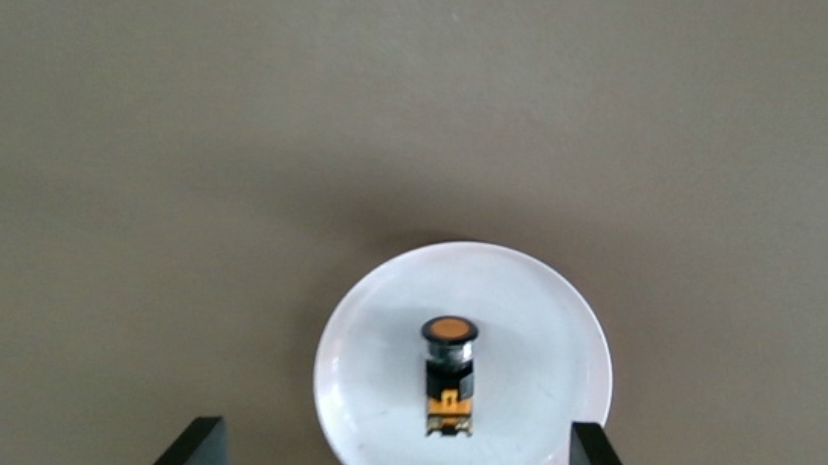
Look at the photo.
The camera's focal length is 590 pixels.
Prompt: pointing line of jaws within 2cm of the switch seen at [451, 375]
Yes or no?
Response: no

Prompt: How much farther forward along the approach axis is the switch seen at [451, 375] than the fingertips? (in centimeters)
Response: 18.0

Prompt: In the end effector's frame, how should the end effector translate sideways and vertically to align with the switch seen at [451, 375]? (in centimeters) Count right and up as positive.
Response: [1.8, -5.2]

